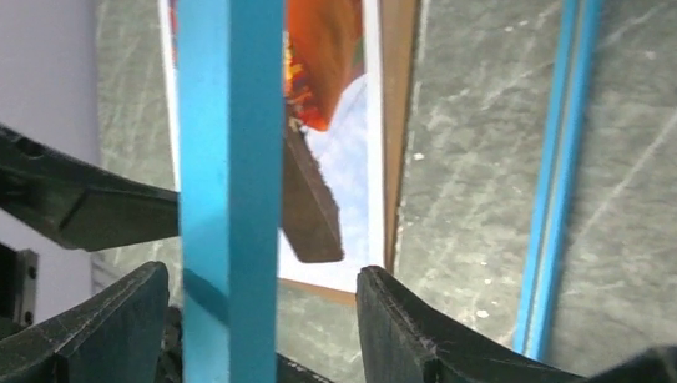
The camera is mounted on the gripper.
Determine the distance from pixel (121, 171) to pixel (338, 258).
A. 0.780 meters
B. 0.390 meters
B.
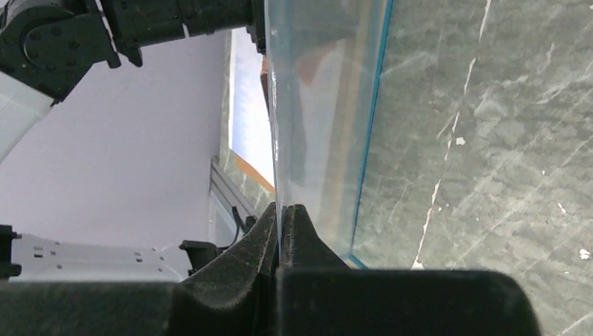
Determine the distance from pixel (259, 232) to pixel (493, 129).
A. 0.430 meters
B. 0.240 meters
B.
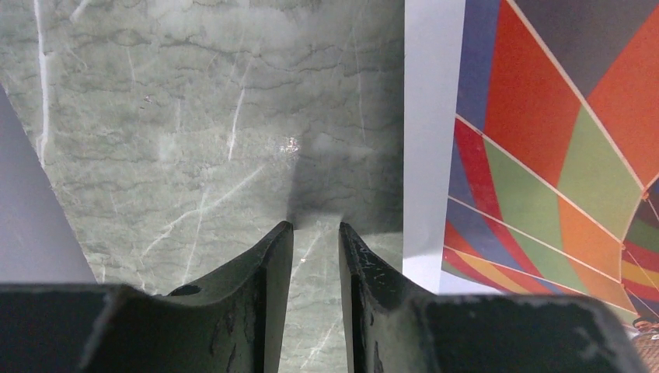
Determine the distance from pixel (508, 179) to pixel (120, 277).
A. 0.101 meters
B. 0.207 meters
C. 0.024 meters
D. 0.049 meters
B.
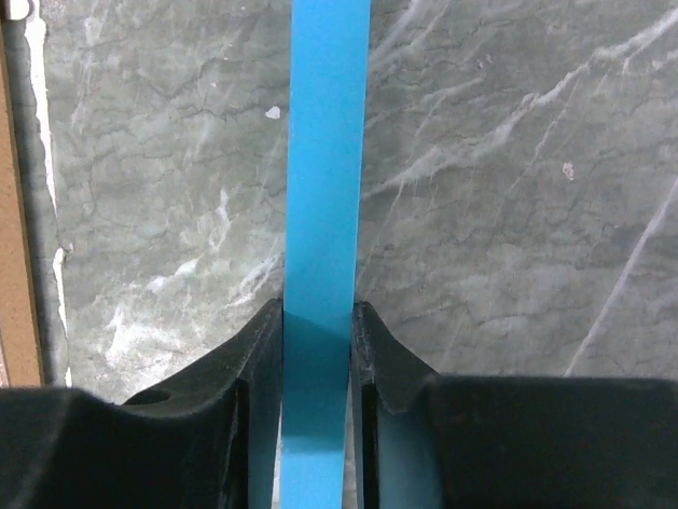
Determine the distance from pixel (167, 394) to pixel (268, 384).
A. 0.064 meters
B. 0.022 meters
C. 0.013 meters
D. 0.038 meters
D.
